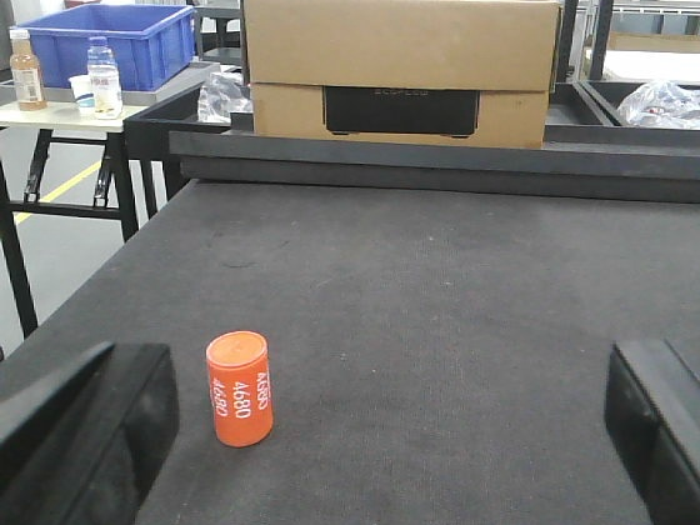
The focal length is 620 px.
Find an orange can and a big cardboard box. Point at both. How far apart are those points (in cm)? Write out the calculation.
Orange can: at (238, 358), depth ≈ 47.3 cm
Big cardboard box: at (373, 64), depth ≈ 93.9 cm
Difference across the image ≈ 34.2 cm
Depth difference = 93.9 − 47.3 = 46.6 cm
Total distance = √(difference across the image² + depth difference²) = √(34.2² + 46.6²) = 57.8 cm
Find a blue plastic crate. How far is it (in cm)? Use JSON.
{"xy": [151, 39], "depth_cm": 161.6}
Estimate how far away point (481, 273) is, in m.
0.76
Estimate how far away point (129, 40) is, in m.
1.57
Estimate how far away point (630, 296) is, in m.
0.72
